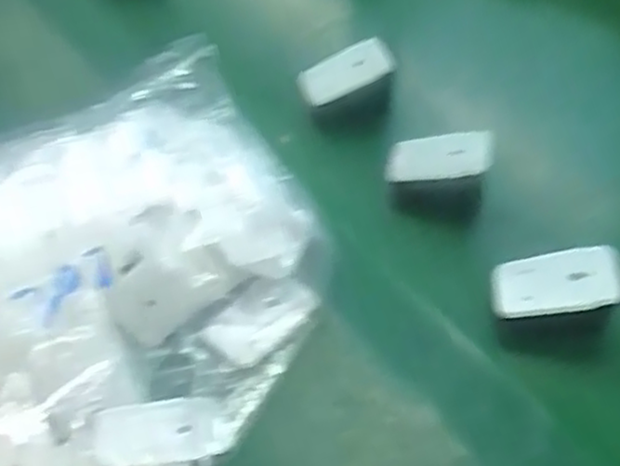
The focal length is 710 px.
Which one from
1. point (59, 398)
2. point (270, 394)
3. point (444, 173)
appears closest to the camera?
point (59, 398)

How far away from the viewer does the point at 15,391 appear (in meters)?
0.370

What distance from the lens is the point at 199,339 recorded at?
426 millimetres

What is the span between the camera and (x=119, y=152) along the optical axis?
45.7 cm

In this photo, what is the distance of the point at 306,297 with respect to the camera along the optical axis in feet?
1.440

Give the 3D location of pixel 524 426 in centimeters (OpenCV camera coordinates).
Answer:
(11.7, 10.5, 37.9)

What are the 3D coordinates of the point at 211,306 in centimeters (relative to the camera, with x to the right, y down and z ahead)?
(-6.1, 4.6, 43.3)

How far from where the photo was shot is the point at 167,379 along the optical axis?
16.20 inches

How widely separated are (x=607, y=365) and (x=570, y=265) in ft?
1.305

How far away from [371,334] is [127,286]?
15.1 cm

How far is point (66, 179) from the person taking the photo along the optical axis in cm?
44.4

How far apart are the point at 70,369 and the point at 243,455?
105 mm

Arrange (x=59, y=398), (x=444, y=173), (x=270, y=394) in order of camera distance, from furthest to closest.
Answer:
(x=444, y=173), (x=270, y=394), (x=59, y=398)

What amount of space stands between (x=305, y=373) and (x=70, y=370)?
133mm

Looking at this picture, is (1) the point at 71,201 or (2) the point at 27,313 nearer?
(2) the point at 27,313

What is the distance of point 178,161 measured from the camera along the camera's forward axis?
45.8 centimetres

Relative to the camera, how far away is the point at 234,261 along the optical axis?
43.9 cm

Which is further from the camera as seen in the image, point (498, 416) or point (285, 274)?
point (285, 274)

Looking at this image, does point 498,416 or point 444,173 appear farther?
point 444,173

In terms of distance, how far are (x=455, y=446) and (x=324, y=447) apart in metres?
0.071

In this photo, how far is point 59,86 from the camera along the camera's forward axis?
78.0 cm

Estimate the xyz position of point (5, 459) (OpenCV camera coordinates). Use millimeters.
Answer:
(-158, 117, 352)

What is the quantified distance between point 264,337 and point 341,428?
0.241 ft
